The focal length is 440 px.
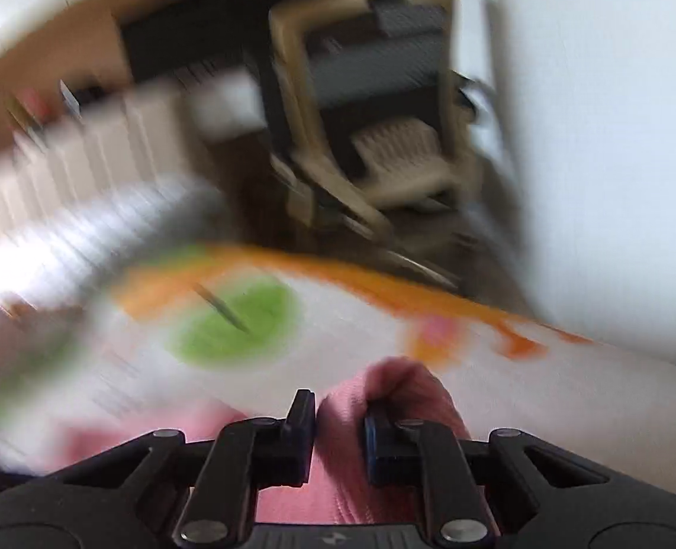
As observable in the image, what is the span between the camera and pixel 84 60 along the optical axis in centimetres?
165.3

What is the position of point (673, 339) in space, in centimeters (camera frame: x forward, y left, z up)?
(51.1, -49.4, -8.6)

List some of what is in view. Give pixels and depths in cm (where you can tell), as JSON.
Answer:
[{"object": "pink garment", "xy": [394, 383]}, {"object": "beige office chair", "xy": [376, 134], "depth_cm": 101.8}, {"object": "mat", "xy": [270, 347], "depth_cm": 35.8}]

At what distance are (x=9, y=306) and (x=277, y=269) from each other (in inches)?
17.82

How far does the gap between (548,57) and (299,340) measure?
0.726m

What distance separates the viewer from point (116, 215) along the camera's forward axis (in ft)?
3.699

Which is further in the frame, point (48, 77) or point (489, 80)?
point (48, 77)

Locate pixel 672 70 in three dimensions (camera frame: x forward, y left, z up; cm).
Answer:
(37.8, -40.2, 25.4)

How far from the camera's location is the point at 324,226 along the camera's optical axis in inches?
44.34

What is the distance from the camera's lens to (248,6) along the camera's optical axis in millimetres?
1574

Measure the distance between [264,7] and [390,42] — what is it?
95.4 centimetres

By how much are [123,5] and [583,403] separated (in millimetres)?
2149

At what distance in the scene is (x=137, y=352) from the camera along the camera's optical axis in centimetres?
42.3

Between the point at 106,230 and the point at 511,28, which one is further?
the point at 106,230

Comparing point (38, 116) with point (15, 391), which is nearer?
point (15, 391)

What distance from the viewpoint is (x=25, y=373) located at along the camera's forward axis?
45.9 cm

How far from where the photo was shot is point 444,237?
1.477 metres

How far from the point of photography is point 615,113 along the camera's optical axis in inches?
21.52
